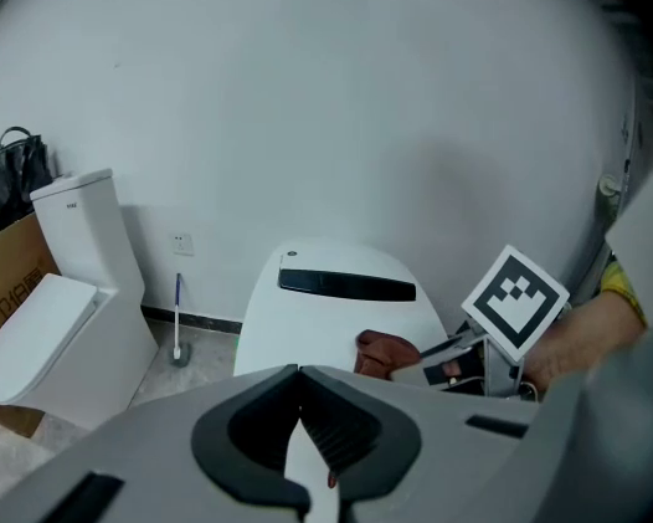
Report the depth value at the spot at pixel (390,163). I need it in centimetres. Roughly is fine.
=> Roughly 47 centimetres
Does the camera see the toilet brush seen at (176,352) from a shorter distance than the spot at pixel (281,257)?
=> No
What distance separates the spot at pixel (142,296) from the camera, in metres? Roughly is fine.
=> Roughly 0.45 metres
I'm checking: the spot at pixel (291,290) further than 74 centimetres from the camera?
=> No
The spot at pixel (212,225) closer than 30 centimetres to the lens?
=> No
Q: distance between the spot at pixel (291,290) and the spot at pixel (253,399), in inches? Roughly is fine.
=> Roughly 12 inches
